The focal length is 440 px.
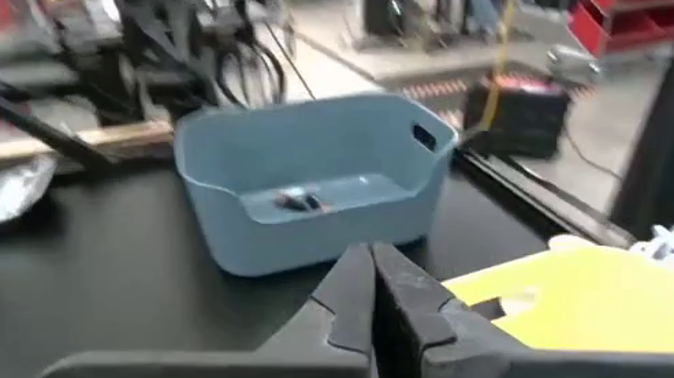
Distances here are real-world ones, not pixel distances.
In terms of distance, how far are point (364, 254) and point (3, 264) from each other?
0.535 metres

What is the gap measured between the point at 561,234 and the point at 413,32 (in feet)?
15.371

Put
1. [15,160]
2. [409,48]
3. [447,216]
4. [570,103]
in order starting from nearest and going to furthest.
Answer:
[447,216] < [15,160] < [570,103] < [409,48]

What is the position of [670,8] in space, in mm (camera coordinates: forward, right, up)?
(3448, 2544, 1380)

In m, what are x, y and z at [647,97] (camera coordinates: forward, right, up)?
(3.310, 2.274, 0.673)

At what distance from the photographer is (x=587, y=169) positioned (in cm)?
241.8

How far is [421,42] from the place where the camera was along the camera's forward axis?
4.669 metres

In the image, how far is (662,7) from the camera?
344.6 cm

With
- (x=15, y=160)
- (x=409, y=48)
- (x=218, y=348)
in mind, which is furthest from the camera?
(x=409, y=48)

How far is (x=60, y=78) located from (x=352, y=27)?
439.8cm

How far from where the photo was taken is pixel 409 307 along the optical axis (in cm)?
7.2

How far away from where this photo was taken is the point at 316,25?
488.5 centimetres

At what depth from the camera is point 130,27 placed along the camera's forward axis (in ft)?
1.298

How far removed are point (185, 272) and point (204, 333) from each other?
3.60 inches

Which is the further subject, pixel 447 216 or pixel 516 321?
pixel 447 216

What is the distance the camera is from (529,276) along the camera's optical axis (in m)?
0.288

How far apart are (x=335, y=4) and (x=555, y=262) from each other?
17.178ft

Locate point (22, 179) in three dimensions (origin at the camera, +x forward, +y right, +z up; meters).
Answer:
(0.585, -0.431, 0.013)

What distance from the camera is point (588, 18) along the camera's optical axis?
11.486 feet

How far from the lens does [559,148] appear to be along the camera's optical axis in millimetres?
2614

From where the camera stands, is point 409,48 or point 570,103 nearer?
point 570,103

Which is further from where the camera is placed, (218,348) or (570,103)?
(570,103)

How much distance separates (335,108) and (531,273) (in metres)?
0.338
